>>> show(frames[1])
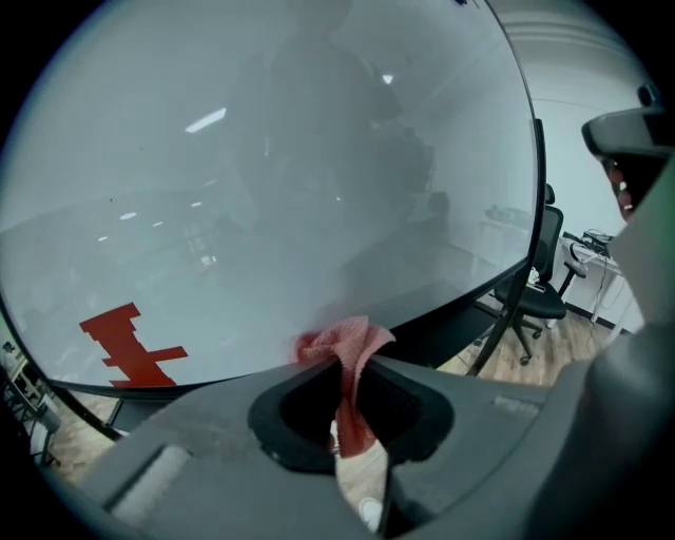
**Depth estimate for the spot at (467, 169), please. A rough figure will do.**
11 centimeters

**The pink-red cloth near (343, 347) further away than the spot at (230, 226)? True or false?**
true

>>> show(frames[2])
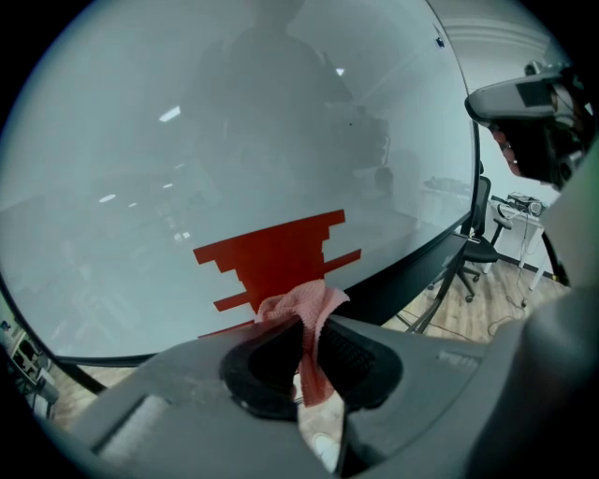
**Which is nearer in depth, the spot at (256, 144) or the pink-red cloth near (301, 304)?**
the spot at (256, 144)

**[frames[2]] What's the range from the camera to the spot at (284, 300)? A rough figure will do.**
11 centimeters

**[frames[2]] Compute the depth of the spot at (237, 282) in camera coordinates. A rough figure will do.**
9 centimeters

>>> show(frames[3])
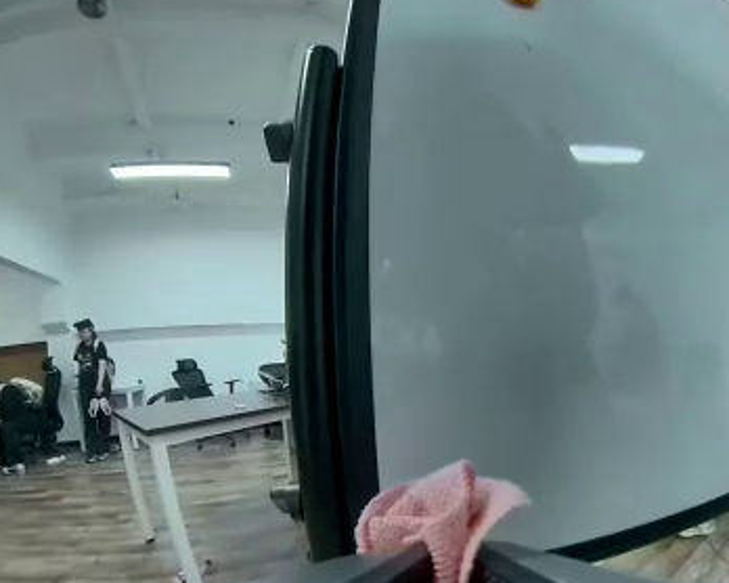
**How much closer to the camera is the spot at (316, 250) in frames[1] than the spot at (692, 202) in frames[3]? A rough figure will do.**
8 centimeters

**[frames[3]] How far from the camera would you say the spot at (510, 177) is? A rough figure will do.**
18 centimeters

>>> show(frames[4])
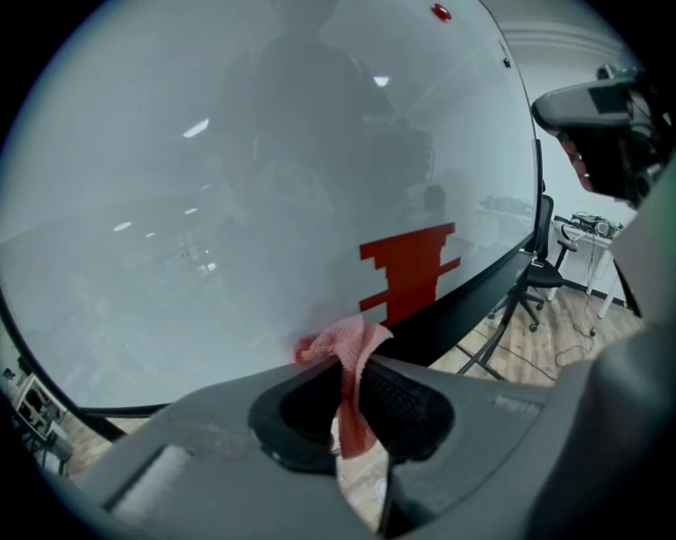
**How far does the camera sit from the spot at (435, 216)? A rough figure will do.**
12 centimeters

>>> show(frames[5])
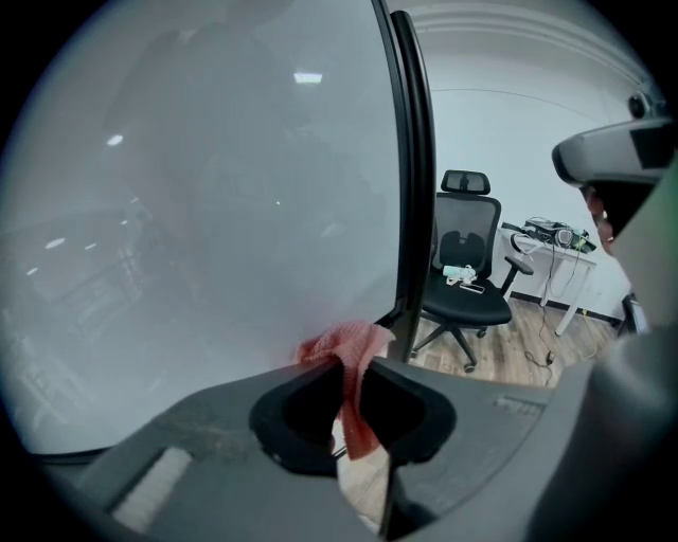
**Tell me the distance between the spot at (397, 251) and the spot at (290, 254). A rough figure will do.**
10 centimeters

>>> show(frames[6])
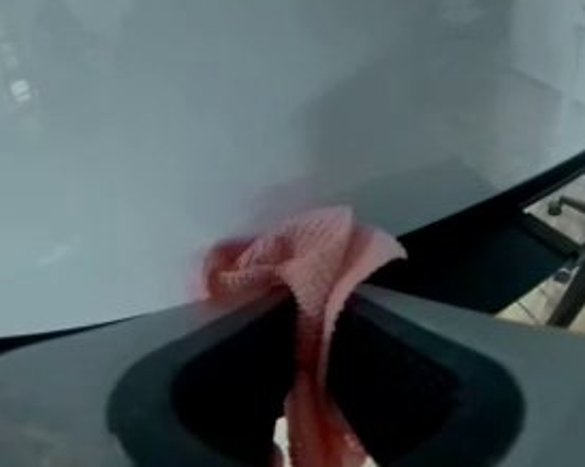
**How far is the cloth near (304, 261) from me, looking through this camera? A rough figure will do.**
11 centimeters

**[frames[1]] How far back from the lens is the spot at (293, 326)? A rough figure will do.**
11 centimeters

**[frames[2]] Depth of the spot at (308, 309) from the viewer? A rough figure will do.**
10 centimeters

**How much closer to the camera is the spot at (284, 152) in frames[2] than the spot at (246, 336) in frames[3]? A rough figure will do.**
352 centimeters

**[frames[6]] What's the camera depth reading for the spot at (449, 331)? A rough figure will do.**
8 centimeters

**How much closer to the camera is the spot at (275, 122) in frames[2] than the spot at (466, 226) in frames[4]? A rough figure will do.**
7 centimeters

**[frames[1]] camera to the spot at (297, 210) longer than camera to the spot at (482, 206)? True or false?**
false

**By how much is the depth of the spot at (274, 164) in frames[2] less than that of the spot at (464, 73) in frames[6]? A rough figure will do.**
3 centimeters

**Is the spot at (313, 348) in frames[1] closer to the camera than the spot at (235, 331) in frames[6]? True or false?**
false

